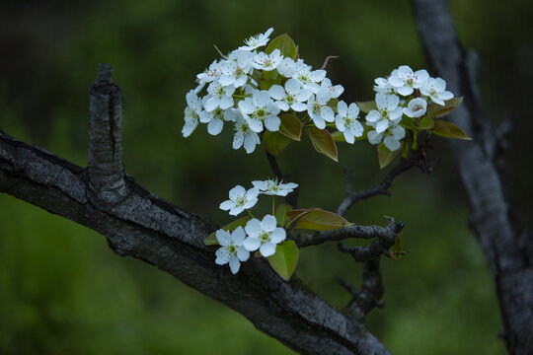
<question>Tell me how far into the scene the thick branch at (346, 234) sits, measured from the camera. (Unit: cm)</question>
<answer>54.4 centimetres</answer>
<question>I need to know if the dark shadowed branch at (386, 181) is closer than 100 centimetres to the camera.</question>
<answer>yes</answer>
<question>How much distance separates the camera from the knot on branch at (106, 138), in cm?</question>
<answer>50.3 centimetres</answer>
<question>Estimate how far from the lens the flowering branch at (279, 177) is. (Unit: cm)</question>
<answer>60.6 centimetres</answer>
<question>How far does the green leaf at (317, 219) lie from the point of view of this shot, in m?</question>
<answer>0.532 metres</answer>
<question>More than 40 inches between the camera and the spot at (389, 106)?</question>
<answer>no</answer>
